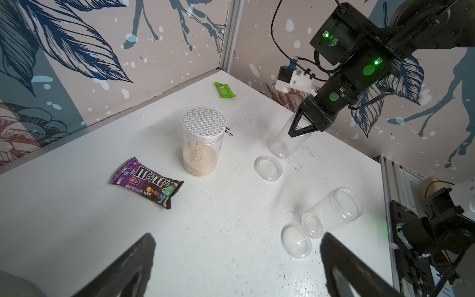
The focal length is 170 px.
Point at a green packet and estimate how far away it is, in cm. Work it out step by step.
Position in the image: (224, 89)
Endpoints: (218, 82), (229, 98)
Apparent span = √((229 - 218)² + (98 - 82)²) = 19 px
Actual span ≈ 7.4 cm
Distance = focal length × actual span / apparent span = 170 × 7.4 / 19 = 66.2 cm
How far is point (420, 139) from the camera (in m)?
0.537
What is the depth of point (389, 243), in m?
0.399
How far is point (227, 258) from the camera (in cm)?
29.5
